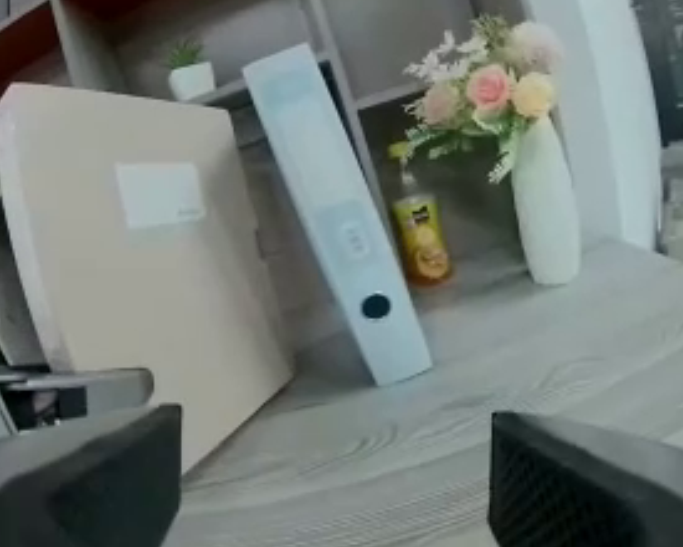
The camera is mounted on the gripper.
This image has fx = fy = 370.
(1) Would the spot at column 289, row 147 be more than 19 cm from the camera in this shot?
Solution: yes
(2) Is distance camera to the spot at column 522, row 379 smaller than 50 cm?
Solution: yes
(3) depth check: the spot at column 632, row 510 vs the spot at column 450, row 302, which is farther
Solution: the spot at column 450, row 302
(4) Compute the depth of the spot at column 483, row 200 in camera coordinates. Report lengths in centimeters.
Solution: around 57.0 cm
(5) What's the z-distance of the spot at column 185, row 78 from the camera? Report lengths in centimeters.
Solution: around 40.7 cm
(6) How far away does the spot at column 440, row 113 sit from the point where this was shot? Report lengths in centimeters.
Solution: around 36.0 cm
